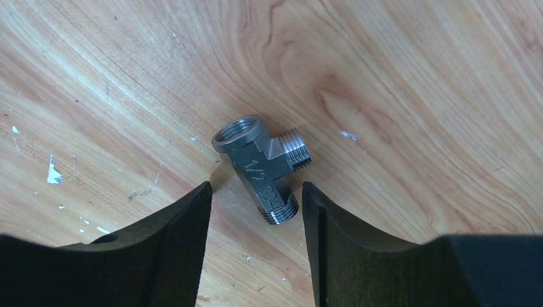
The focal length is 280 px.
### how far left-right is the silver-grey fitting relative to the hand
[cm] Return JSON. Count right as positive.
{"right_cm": 0.4}

